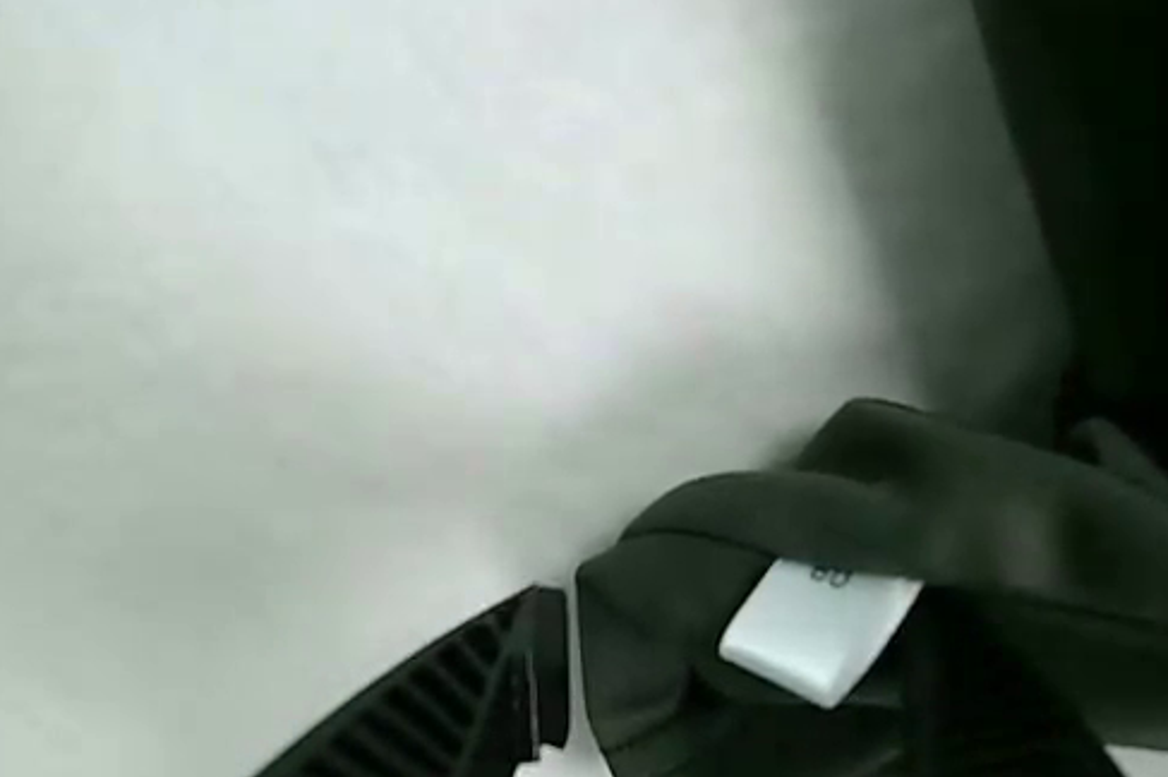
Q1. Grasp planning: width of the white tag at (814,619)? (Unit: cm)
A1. Best guess: 1.5 centimeters.

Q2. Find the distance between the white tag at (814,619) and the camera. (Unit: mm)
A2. That's 117 millimeters.

